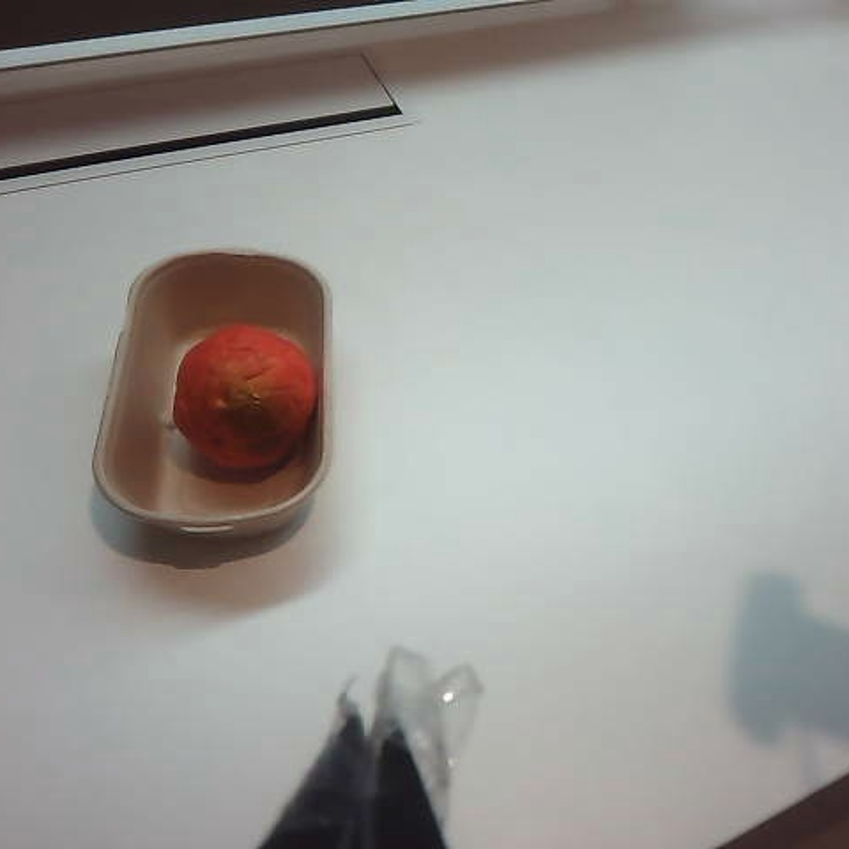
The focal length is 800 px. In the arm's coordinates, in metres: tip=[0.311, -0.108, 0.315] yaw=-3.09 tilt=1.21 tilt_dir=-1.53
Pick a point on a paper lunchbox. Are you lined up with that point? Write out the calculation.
Paper lunchbox: pixel (133, 416)
Spot straight below the gripper: below the image
Gap right in the image ≈ -0.147 m
Gap up in the image ≈ 0.245 m
Image right, in the arm's axes = (cos(yaw), sin(yaw)) = (cos(-3.09), sin(-3.09)) = (-0.999, -0.052)
Image up, in the arm's axes = (-sin(yaw), cos(yaw)) = (0.052, -0.999)
Move = gap right × image right + gap up × image up = -0.147 × (-0.999, -0.052) + 0.245 × (0.052, -0.999) = (0.160, -0.237) m
Goal = tip + move = (0.311, -0.108) + (0.160, -0.237) = (0.471, -0.345) m
Length of the move = √(0.160² + (-0.237)²) = 0.286 m
Lined up (within 0.02 m)? 0.286 ≥ 0.02, so no
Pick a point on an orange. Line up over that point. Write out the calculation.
Orange: pixel (244, 395)
Spot straight below the gripper: below the image
Gap right in the image ≈ -0.082 m
Gap up in the image ≈ 0.235 m
Image right, in the arm's axes = (cos(yaw), sin(yaw)) = (cos(-3.09), sin(-3.09)) = (-0.999, -0.052)
Image up, in the arm's axes = (-sin(yaw), cos(yaw)) = (0.052, -0.999)
Move = gap right × image right + gap up × image up = -0.082 × (-0.999, -0.052) + 0.235 × (0.052, -0.999) = (0.094, -0.231) m
Goal = tip + move = (0.311, -0.108) + (0.094, -0.231) = (0.405, -0.339) m
Length of the move = √(0.094² + (-0.231)²) = 0.249 m
Already lined up (within 0.02 m)? 0.249 ≥ 0.02, so no
